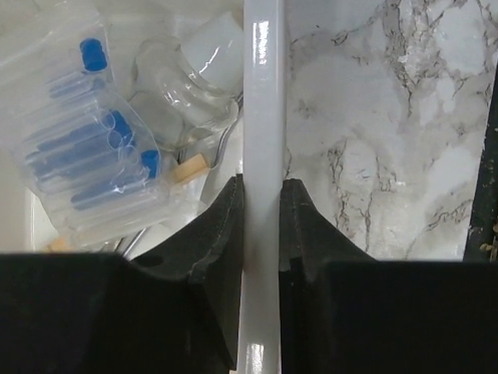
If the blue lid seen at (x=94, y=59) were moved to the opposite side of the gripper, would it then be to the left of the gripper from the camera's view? no
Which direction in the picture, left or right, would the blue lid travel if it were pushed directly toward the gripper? right
